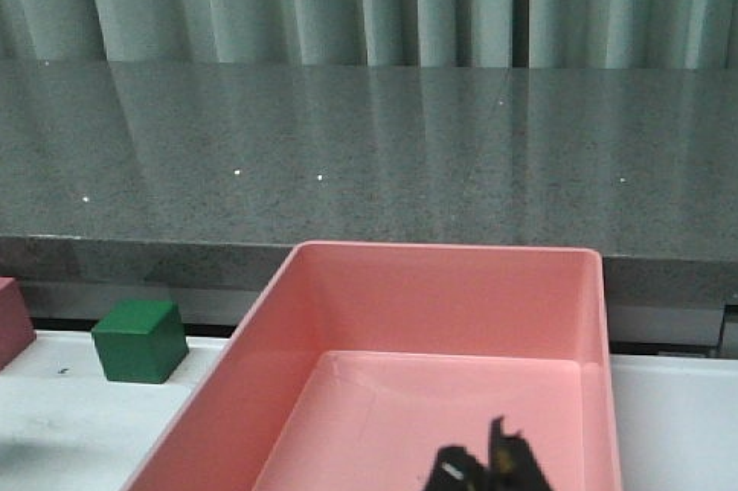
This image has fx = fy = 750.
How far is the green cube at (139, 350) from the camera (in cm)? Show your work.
Physical span ~ 6.6 cm
Edge pixels: (139, 301), (139, 381)
Apparent span = 381 - 301 = 80 px
Distance = focal length * physical span / apparent span = 750 * 6.6 / 80 = 61.9 cm
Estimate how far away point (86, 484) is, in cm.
51.7
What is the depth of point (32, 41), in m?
1.229
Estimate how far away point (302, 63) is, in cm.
119.9
